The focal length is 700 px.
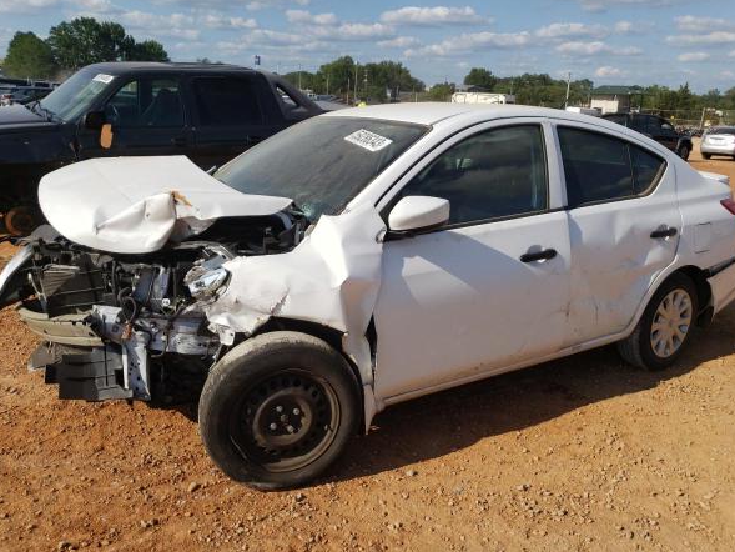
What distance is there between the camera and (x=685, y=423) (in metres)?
4.15

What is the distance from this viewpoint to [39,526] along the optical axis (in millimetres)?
2996

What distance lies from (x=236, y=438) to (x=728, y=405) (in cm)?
313

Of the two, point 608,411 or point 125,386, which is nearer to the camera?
point 125,386

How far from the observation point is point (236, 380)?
308cm

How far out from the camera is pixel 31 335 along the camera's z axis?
4933mm

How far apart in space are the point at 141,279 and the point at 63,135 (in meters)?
5.09

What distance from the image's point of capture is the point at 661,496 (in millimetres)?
3437

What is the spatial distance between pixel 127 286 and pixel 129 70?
5383mm

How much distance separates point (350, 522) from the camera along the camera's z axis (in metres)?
3.13

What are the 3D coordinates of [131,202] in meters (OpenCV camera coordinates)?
(-1.13, -0.35, 3.37)

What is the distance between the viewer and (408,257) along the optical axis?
3395mm

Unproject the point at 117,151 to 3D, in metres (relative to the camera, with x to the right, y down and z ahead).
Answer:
(-2.77, -1.38, 7.80)

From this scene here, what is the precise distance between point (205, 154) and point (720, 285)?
5.63 metres

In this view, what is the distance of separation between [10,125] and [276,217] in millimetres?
5365

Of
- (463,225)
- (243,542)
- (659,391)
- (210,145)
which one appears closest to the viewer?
(243,542)

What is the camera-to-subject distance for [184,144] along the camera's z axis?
8061mm

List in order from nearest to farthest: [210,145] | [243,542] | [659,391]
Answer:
1. [243,542]
2. [659,391]
3. [210,145]

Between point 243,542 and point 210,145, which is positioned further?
point 210,145

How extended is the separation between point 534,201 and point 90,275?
7.77ft

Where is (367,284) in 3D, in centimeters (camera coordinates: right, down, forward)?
(0, 4, 323)

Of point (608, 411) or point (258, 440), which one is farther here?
point (608, 411)

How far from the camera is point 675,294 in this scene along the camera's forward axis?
15.5ft
